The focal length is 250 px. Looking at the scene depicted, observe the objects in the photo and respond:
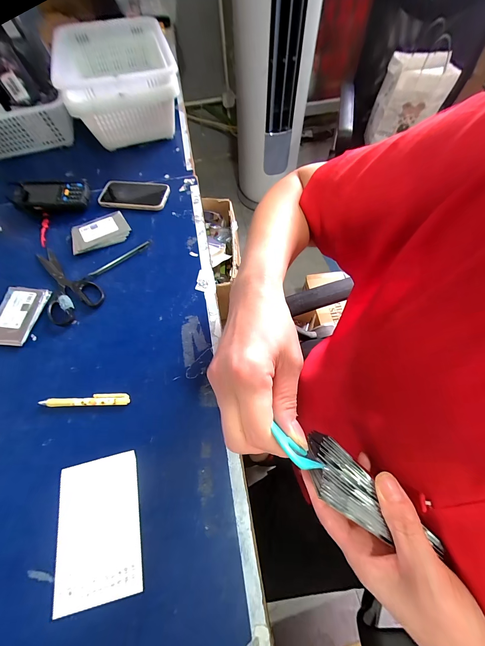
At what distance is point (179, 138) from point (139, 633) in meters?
0.96

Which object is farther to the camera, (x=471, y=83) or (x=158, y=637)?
(x=471, y=83)

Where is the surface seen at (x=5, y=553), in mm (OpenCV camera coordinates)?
(-291, 283, 311)

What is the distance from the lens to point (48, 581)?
29.4cm

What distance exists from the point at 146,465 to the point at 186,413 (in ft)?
0.27

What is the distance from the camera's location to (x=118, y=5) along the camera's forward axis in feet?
3.66

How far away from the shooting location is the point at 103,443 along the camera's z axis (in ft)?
1.16

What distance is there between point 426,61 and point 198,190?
1.09m

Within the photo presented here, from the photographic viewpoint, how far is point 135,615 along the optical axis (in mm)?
276

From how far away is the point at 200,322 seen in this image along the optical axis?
1.432ft

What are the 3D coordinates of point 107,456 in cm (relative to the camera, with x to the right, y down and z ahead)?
(-18.5, 18.4, 34.8)

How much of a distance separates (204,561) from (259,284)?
1.084ft

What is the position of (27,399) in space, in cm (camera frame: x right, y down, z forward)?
(-32.5, 11.6, 38.3)

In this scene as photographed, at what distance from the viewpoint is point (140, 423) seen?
1.192ft

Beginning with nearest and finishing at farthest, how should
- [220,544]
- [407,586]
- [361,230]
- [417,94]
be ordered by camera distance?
1. [407,586]
2. [361,230]
3. [220,544]
4. [417,94]

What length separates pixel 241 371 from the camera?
16.1cm

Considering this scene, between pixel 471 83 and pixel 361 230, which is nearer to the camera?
pixel 361 230

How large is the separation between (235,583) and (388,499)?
0.23 meters

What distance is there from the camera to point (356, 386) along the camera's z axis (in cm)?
24.9

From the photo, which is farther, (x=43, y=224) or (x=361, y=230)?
(x=43, y=224)

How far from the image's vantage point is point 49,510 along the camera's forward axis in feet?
1.07

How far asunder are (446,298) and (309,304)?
356 millimetres

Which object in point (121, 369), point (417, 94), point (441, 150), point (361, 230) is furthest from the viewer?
point (417, 94)
